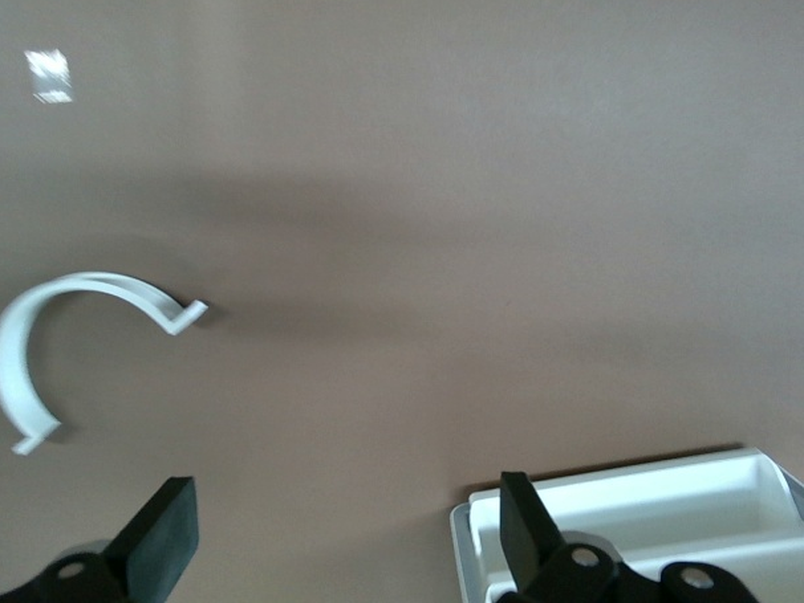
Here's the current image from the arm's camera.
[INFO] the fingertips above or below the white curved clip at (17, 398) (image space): below
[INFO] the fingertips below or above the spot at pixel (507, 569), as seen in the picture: above
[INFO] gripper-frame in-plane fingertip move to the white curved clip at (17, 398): left 11.3 inches, down 1.8 inches
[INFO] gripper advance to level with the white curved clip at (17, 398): 9.6 inches
